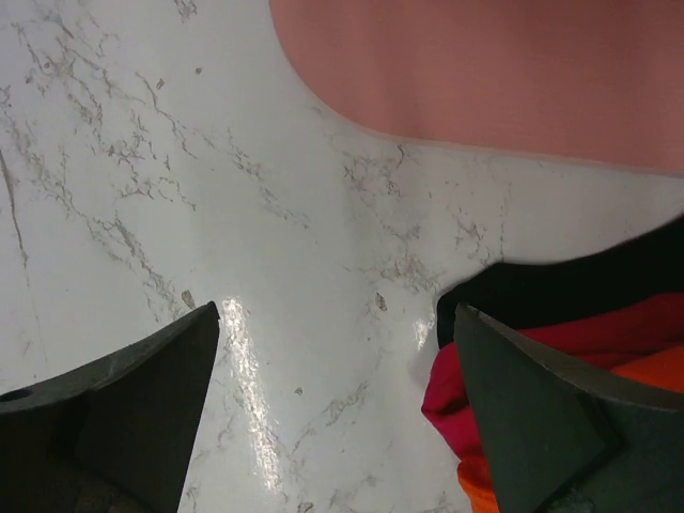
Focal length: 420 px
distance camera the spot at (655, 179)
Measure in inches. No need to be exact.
The depth is 10 in.
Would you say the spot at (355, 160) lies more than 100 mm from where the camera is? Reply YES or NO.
YES.
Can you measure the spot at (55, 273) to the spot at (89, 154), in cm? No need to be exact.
Looks like 9 cm.
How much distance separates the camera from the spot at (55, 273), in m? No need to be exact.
0.29 m, roughly.
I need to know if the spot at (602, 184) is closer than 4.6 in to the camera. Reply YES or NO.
NO.
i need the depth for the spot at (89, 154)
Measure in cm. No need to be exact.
Depth: 28 cm.
